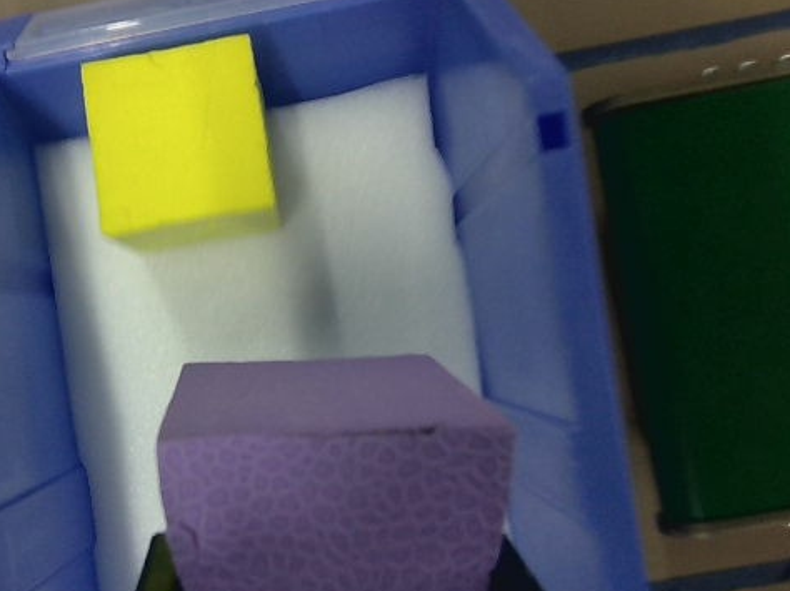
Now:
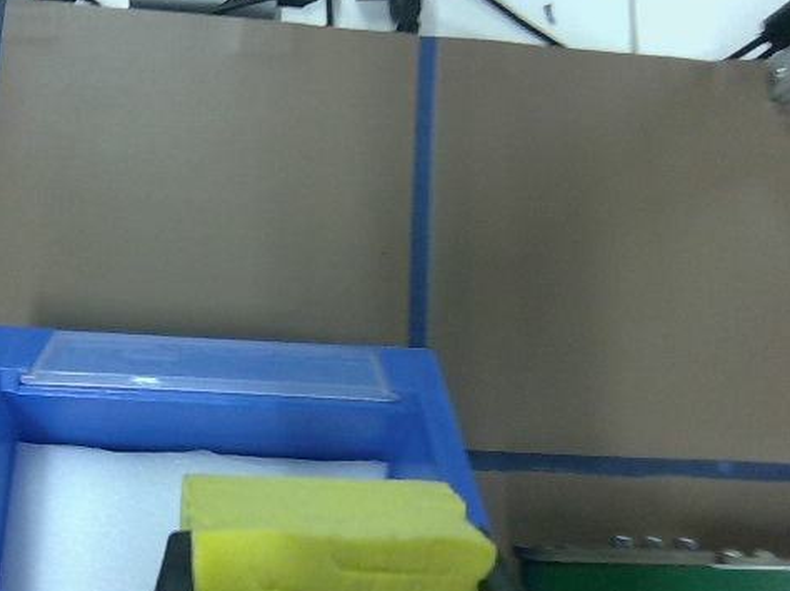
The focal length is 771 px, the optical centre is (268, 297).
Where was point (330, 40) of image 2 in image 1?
out of view
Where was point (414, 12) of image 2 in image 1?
out of view
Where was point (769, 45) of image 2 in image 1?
out of view
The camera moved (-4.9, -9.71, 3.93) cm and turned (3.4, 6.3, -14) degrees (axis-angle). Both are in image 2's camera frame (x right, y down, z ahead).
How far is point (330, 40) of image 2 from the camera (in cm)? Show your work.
Same point in image 1: out of view, so can't triangulate
Depth ~ 46.0 cm
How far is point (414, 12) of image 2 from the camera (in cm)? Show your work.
Same point in image 1: out of view, so can't triangulate
Depth ~ 49.5 cm
